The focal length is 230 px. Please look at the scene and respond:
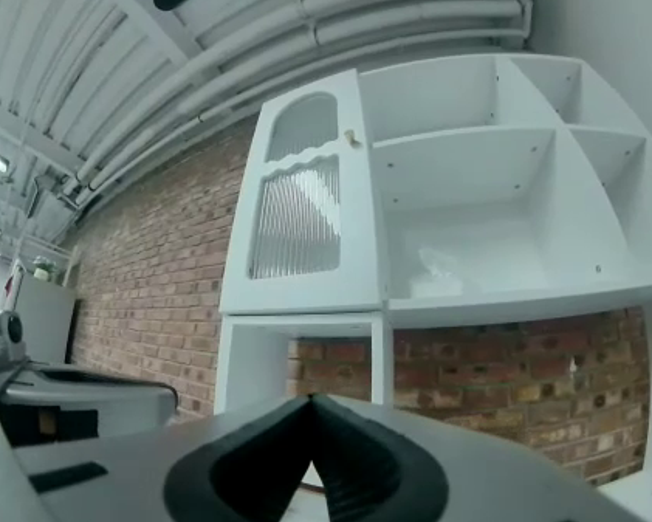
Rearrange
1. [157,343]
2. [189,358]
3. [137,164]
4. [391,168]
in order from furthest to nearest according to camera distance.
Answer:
[137,164] → [157,343] → [189,358] → [391,168]

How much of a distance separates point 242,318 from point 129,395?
293mm

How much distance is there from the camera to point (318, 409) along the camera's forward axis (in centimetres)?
9.1

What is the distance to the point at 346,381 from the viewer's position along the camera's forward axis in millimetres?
546

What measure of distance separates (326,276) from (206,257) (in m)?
0.744

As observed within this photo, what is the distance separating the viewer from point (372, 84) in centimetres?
56.0

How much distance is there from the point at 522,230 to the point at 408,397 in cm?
48.5

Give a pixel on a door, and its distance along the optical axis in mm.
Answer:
[298,208], 427 mm

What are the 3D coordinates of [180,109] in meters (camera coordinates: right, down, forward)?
(-0.831, -0.910, 1.117)

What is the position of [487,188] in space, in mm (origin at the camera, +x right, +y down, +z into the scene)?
(379, -177, 490)

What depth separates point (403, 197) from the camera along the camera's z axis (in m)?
0.550

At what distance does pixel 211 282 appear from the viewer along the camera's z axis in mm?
840

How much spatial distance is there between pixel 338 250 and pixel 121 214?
2.026 m

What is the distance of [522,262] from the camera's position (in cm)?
45.3

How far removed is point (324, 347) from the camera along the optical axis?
60.0 cm

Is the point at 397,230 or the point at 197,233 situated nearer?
the point at 397,230

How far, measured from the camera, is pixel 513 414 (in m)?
0.385

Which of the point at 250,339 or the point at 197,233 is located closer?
the point at 250,339
